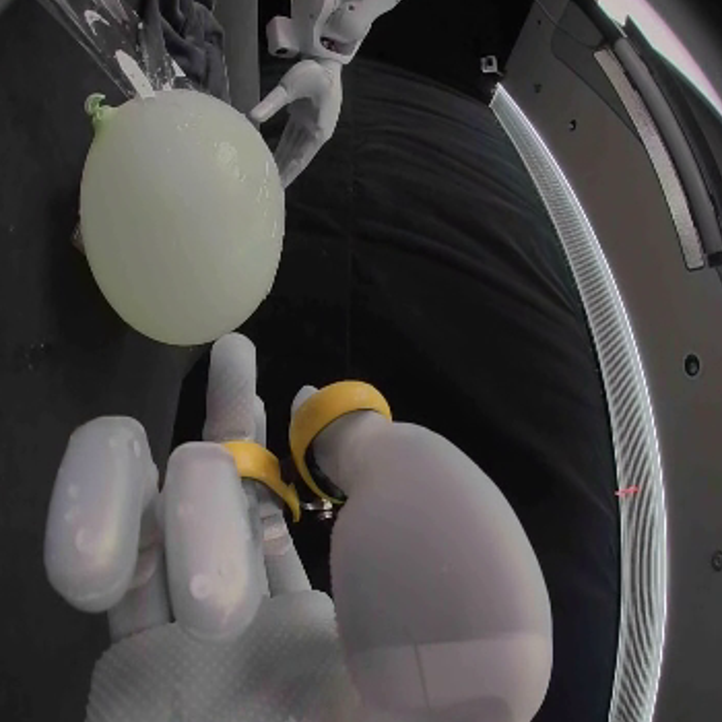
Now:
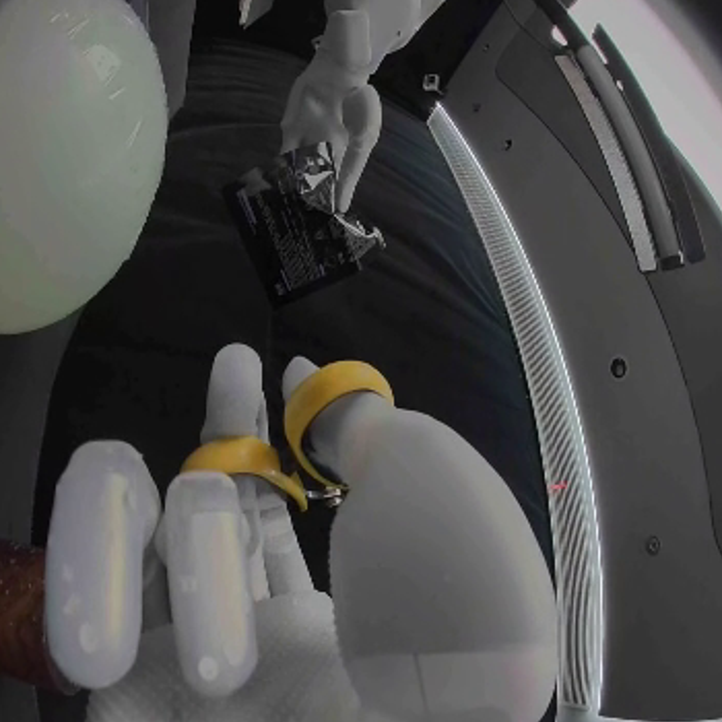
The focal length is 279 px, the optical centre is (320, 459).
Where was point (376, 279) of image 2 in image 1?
[448, 276]
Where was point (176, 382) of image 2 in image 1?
[268, 376]
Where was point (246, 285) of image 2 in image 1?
[327, 288]
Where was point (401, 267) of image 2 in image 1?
[472, 262]
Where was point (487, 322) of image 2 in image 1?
[561, 315]
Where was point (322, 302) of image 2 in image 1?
[397, 301]
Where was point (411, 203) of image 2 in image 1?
[480, 194]
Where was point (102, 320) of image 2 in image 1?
hidden
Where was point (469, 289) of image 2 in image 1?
[541, 281]
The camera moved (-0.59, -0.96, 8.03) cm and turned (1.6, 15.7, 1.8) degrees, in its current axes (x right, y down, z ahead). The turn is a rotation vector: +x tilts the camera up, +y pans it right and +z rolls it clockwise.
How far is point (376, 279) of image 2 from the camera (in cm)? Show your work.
Match in image 1: (448, 276)
Lens distortion: too large to triangulate
Estimated depth: about 91.8 cm
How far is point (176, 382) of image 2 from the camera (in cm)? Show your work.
Match in image 1: (268, 376)
Lens distortion: too large to triangulate
Estimated depth: about 56.5 cm
